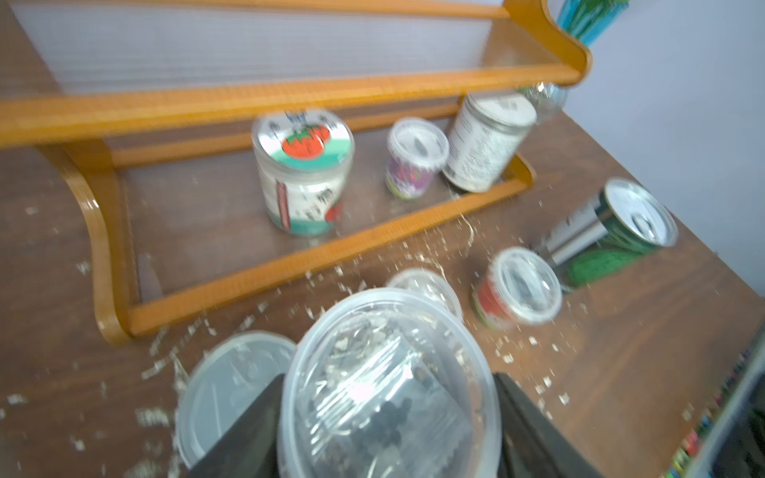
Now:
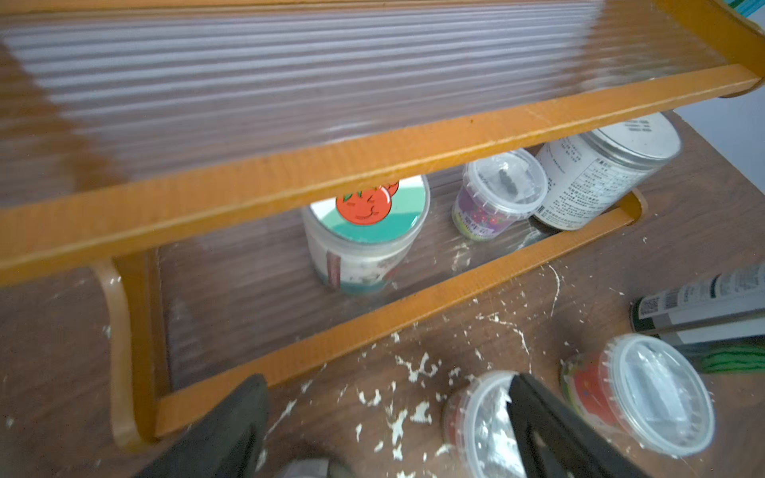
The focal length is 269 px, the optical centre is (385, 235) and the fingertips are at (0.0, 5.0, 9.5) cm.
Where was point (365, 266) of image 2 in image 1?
[306, 196]
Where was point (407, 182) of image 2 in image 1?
[336, 134]
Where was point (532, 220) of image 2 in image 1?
[450, 185]
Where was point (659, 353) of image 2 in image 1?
[529, 260]
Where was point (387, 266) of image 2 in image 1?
[326, 201]
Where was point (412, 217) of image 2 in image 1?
[340, 156]
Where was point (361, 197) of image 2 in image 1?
[301, 143]
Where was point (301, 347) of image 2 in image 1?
[257, 271]
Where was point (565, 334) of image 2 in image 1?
[476, 268]
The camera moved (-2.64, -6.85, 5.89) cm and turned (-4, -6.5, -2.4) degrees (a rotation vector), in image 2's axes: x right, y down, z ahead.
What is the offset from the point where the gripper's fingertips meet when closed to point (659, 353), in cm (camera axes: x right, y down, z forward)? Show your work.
In image 1: (529, 260)
Lens distortion: small
With the camera's turn undone = (529, 260) rotated by (4, 6.5, 2.4) degrees = (569, 249)
Shift in y = 249 − 353 = -104 px
Pixels from centre = 249 − 235 = 14 px
Depth = (focal length × move down − pixels from centre × move ahead) ÷ shift = (269 × (-6.85) − 14 × 5.89) ÷ (-104) = (-1842.65 − 82.46) ÷ (-104) = -1925.11 ÷ (-104) = 18.5 cm
Right of the camera ≈ 18.9 cm
Down from the camera ≈ 7.6 cm
From the fingertips = (right, down, depth) − fingertips = (18.9, 7.6, 18.5) − (0.0, 5.0, 9.5) = (18.9, 2.6, 9.0) cm
If I closed now, would that point be between the fingertips? no
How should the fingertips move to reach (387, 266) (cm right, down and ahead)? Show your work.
In image 1: (326, 201)
Lens distortion: small
With the camera's turn undone = (326, 201) rotated by (4, 6.5, 2.4) degrees = (359, 181)
Shift in y = 181 − 266 = -85 px
Pixels from centre = 181 − 235 = -54 px
Depth = (focal length × move down − pixels from centre × move ahead) ÷ shift = (269 × (-6.85) − (-54) × 5.89) ÷ (-85) = (-1842.65 − (-318.06)) ÷ (-85) = -1524.59 ÷ (-85) = 17.9 cm
Right of the camera ≈ 0.1 cm
Down from the camera ≈ 1.9 cm
From the fingertips = (right, down, depth) − fingertips = (0.1, 1.9, 17.9) − (0.0, 5.0, 9.5) = (0.1, -3.1, 8.4) cm
If I closed now, would that point be between the fingertips? no
